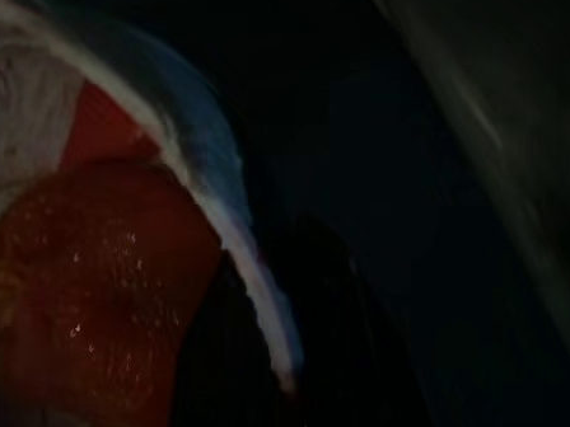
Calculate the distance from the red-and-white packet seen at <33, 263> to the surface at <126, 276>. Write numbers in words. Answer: Twenty-six millimetres.
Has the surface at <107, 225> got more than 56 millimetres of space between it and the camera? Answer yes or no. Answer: Yes.
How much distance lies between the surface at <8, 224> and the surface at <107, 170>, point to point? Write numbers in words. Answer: Thirty millimetres.
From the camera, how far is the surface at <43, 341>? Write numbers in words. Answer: One hundred twenty-five millimetres.
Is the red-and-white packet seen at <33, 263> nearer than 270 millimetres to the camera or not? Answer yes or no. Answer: Yes.
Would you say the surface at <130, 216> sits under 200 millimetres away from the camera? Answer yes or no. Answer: Yes.
